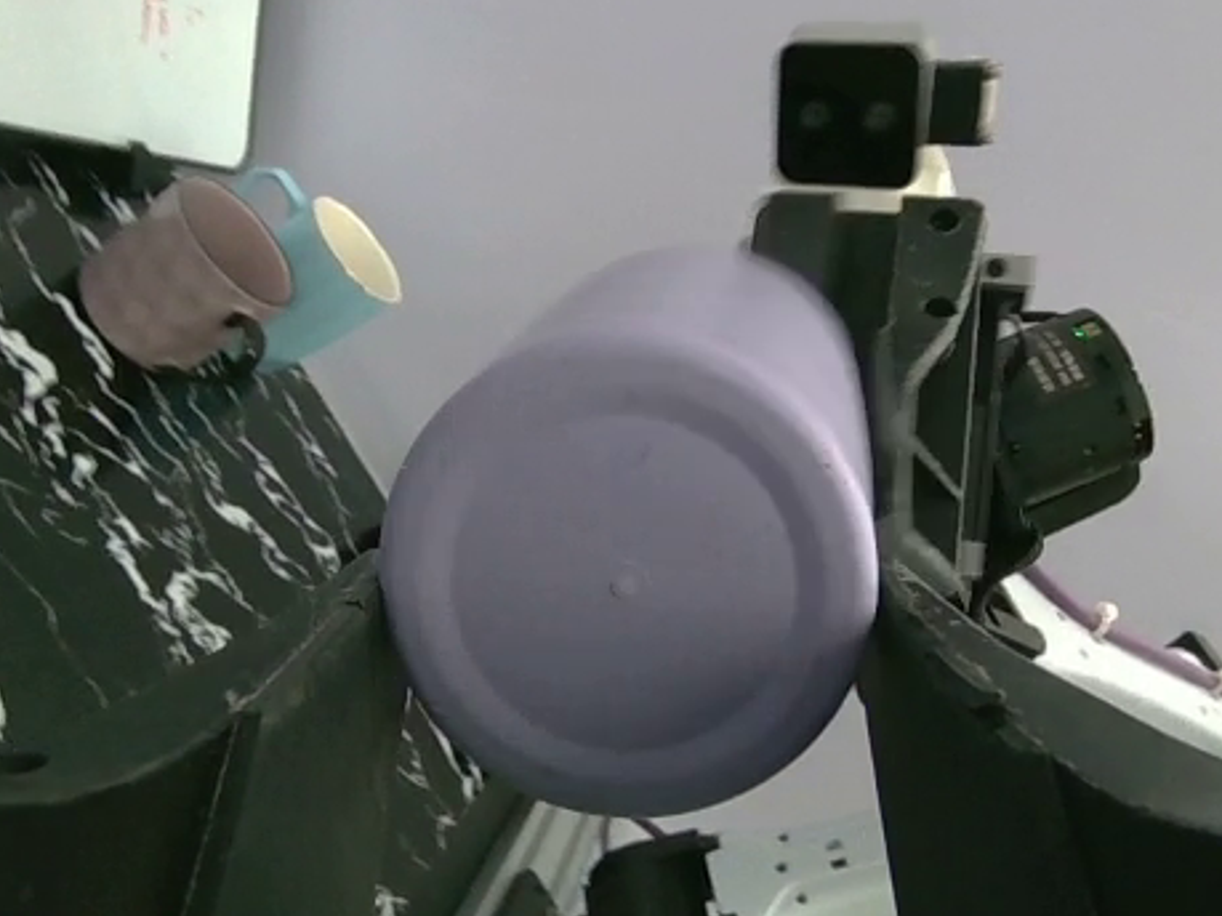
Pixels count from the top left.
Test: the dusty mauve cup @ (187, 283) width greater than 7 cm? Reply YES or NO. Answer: YES
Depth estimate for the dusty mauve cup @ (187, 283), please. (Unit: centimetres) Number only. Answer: 56.5
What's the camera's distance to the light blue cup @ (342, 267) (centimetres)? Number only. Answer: 64.8
